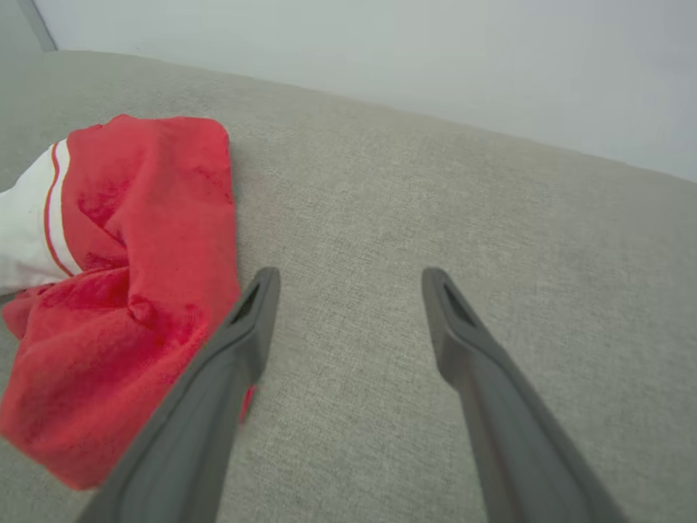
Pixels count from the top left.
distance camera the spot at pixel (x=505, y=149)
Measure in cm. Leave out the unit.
37
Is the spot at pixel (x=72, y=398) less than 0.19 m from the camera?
yes
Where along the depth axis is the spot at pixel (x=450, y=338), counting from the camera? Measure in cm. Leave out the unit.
8
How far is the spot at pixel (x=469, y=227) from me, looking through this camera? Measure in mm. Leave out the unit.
273
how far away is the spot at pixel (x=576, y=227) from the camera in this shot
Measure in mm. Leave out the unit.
285
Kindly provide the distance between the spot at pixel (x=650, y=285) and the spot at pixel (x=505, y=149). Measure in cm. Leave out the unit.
19
